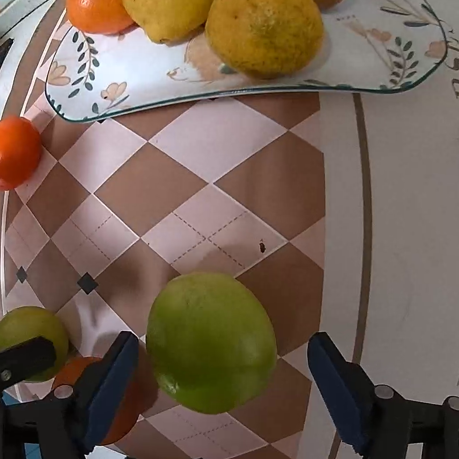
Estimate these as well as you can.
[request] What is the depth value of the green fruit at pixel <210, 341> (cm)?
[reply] 9.4 cm.
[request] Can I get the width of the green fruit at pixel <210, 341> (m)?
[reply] 0.050 m.
